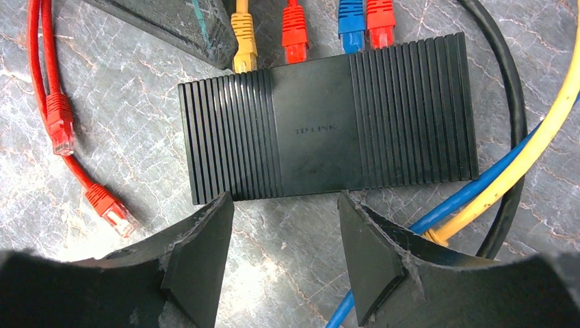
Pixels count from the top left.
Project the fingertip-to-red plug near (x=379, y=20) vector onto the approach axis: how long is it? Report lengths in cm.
6.5 cm
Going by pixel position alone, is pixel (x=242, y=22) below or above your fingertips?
above
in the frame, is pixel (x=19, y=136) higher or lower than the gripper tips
higher
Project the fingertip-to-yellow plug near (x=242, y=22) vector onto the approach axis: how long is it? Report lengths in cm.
7.8 cm
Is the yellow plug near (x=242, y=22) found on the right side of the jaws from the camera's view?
no
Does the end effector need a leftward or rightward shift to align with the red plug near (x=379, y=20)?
right
